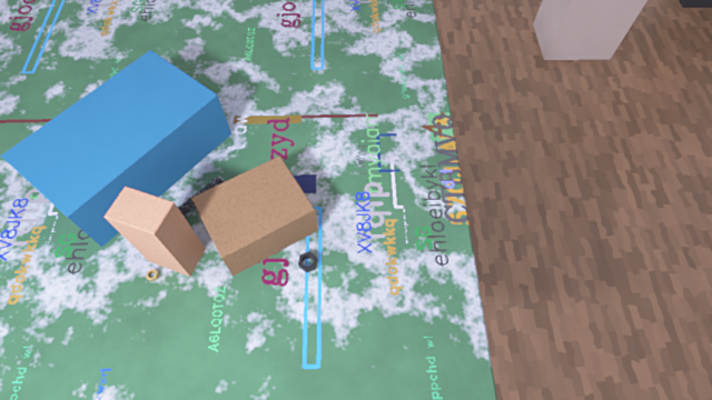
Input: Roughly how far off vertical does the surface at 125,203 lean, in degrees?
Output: 90
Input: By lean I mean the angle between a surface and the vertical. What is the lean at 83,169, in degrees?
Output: 90
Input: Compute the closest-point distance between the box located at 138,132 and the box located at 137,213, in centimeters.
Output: 3.6
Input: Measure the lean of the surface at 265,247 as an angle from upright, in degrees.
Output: 0
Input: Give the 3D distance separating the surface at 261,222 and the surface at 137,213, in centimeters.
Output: 9.9
